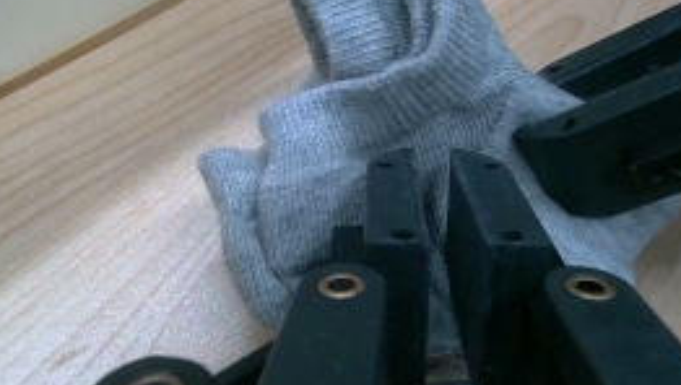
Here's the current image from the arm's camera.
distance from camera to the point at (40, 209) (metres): 0.122
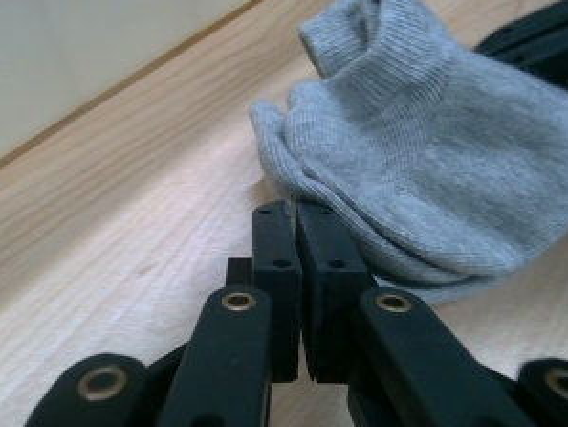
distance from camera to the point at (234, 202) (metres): 0.129
